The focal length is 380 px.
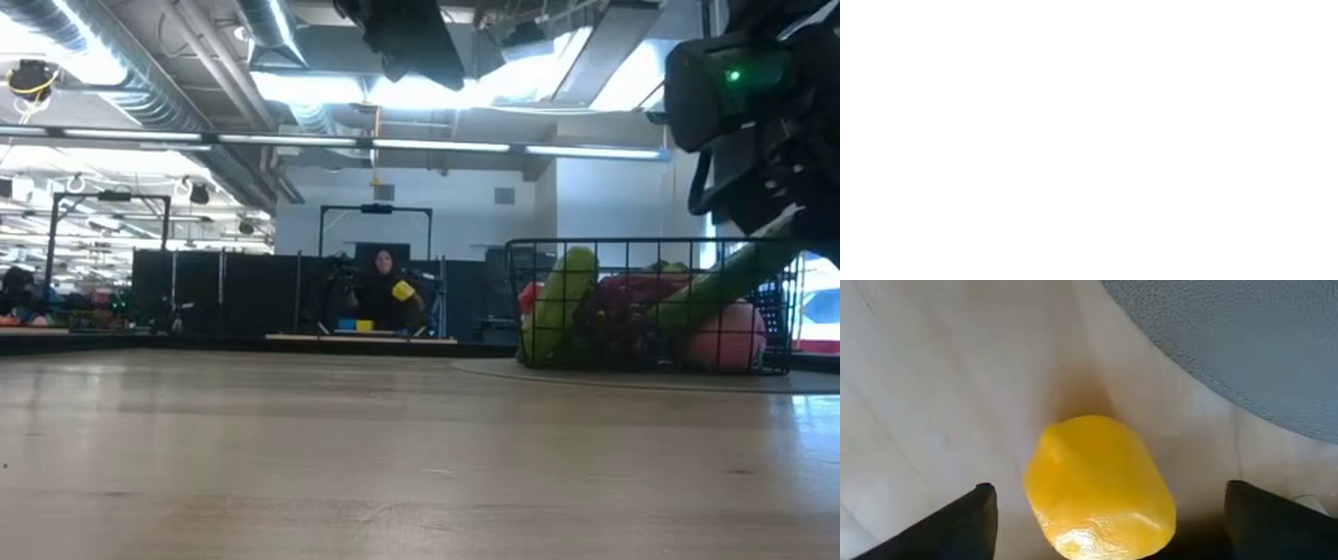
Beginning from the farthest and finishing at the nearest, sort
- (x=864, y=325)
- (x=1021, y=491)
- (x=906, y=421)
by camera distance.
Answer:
1. (x=1021, y=491)
2. (x=906, y=421)
3. (x=864, y=325)

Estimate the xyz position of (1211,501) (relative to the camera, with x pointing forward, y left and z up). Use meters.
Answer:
(0.179, -0.057, -0.039)

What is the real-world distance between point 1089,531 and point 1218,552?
8.0cm

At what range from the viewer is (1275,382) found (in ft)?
0.474

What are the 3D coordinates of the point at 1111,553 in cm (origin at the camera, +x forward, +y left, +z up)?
(13.0, -0.8, -4.6)

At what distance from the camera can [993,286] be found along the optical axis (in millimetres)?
125

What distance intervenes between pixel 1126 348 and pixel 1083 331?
0.64 inches

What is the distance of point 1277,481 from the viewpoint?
172mm

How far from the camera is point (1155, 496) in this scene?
13.0cm

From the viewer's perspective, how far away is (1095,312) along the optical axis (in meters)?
0.131

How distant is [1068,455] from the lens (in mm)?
126

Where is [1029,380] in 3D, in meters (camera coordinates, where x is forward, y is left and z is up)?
(0.143, 0.022, 0.015)

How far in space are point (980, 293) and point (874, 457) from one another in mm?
89

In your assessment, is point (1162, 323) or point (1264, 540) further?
point (1162, 323)

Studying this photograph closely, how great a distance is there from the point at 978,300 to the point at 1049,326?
2.5 cm

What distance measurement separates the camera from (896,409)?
14.9cm

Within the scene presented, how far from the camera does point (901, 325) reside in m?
0.131

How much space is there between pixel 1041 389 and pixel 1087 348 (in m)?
0.024

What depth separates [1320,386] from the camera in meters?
0.146

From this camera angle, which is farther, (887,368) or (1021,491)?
(1021,491)

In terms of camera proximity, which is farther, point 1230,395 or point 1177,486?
point 1177,486

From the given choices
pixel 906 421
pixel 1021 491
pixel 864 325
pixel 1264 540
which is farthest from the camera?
pixel 1021 491
